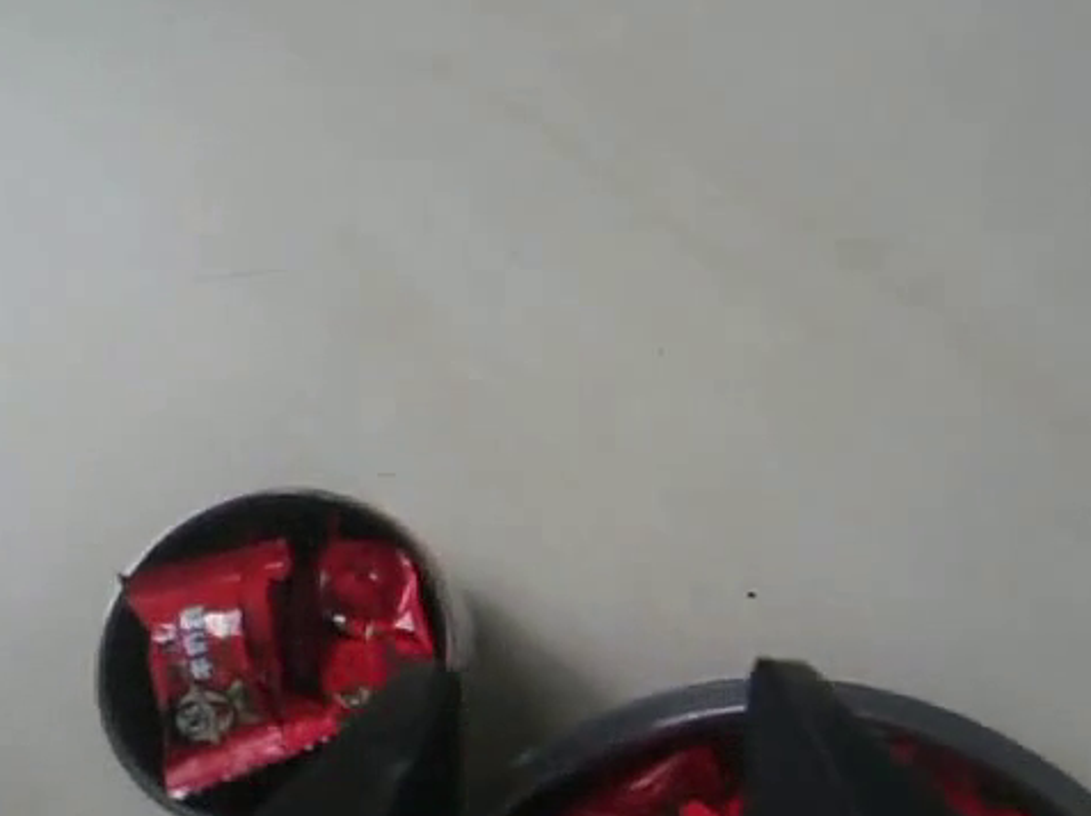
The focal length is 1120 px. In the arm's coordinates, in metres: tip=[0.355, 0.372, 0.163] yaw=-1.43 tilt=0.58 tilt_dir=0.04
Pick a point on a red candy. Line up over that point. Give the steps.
Red candy: at (200, 609)
Where the gripper would land: (548, 713)
Offset right in the image ≈ -0.069 m
Offset up in the image ≈ 0.020 m
Image right, in the arm's axes = (cos(yaw), sin(yaw)) = (cos(-1.43), sin(-1.43)) = (0.140, -0.990)
Image up, in the arm's axes = (-sin(yaw), cos(yaw)) = (0.990, 0.140)
Move = offset right × image right + offset up × image up = -0.069 × (0.140, -0.990) + 0.020 × (0.990, 0.140) = (0.010, 0.071) m
Target = tip + move = (0.355, 0.372) + (0.010, 0.071) = (0.365, 0.443) m
Distance to move = √(0.010² + 0.071²) = 0.072 m
Lined up before the move (within 0.02 m)? 0.072 ≥ 0.02, so no
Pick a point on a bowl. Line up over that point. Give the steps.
Bowl: at (303, 517)
Where the gripper would land: (548, 713)
Offset right in the image ≈ -0.053 m
Offset up in the image ≈ 0.040 m
Image right, in the arm's axes = (cos(yaw), sin(yaw)) = (cos(-1.43), sin(-1.43)) = (0.140, -0.990)
Image up, in the arm's axes = (-sin(yaw), cos(yaw)) = (0.990, 0.140)
Move = offset right × image right + offset up × image up = -0.053 × (0.140, -0.990) + 0.040 × (0.990, 0.140) = (0.032, 0.058) m
Target = tip + move = (0.355, 0.372) + (0.032, 0.058) = (0.387, 0.430) m
Distance to move = √(0.032² + 0.058²) = 0.066 m
Lined up before the move (within 0.02 m)? 0.066 ≥ 0.02, so no
